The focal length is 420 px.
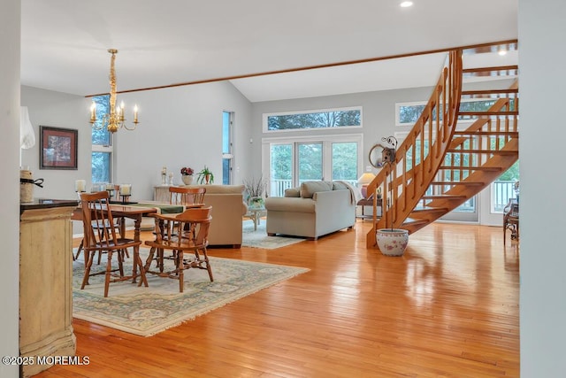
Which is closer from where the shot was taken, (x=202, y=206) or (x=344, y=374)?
(x=344, y=374)

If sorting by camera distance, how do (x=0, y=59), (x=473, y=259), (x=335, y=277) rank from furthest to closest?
(x=473, y=259), (x=335, y=277), (x=0, y=59)

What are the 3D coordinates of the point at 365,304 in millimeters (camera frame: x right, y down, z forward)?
(653, 908, 3307)

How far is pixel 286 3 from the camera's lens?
3.31 metres

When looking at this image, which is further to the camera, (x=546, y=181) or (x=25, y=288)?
(x=25, y=288)

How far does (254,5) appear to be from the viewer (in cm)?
337

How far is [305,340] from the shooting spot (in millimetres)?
2549

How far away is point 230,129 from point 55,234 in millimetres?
8984

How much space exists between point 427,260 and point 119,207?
3574mm

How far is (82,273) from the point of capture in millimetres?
4332

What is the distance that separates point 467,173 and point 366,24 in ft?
14.6

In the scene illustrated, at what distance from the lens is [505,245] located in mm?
6203

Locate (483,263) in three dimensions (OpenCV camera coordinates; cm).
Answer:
(236, 88, 494)

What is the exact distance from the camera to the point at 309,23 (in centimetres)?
375

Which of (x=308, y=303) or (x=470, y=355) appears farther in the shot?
(x=308, y=303)

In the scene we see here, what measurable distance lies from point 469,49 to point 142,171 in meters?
6.15

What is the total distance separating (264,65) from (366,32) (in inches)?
64.1

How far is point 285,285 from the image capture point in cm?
389

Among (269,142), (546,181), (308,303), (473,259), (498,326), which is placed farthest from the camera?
(269,142)

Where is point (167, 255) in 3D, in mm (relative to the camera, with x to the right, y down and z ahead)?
(-1484, 853, 5387)

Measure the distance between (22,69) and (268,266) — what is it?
13.3ft

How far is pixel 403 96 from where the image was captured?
9617 mm

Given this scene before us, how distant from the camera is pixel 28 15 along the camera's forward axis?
3527 millimetres
